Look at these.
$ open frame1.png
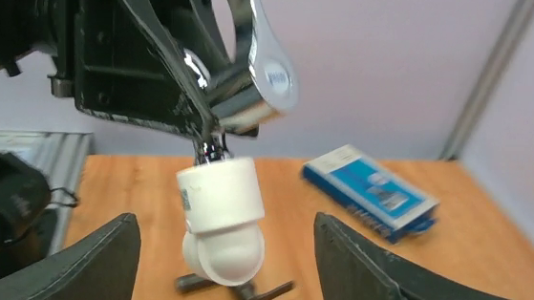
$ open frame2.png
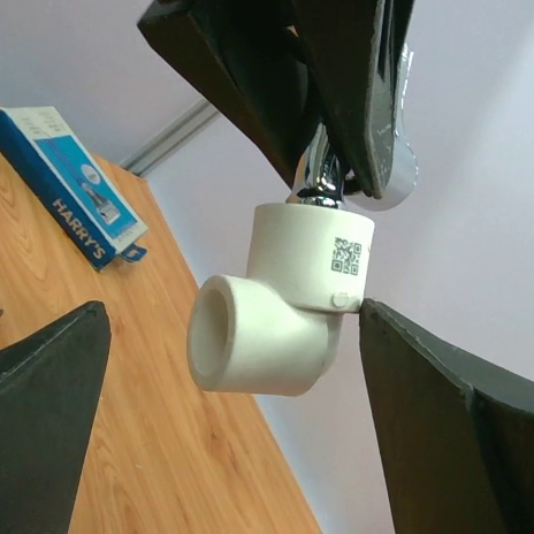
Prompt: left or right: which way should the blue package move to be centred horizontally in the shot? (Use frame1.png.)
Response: Left.

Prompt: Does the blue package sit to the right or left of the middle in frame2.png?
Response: Left.

